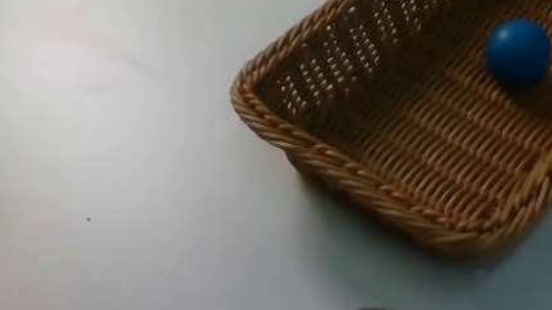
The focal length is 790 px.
(1) The blue ball less wide than 0.08 metres? Yes or no?
Solution: Yes
(2) Tell me the distance between the basket near (377, 97) and the blue ball near (518, 47). Give it in m. A rough figure will do. Digits only.
Solution: 0.10
(3) From where this photo was taken, how far away is the basket? Give it in m. A rough figure will do. Digits only.
Solution: 0.54
